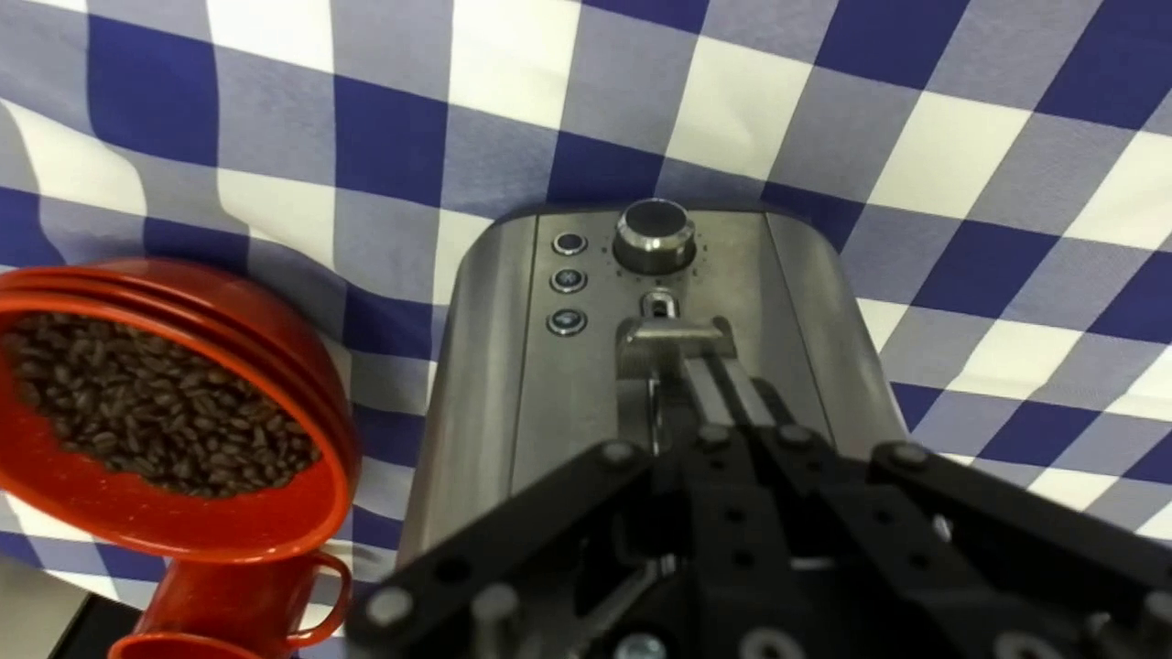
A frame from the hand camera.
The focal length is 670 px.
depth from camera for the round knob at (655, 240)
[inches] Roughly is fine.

8 inches, roughly.

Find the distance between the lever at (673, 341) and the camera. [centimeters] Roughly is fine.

The depth is 17 centimeters.

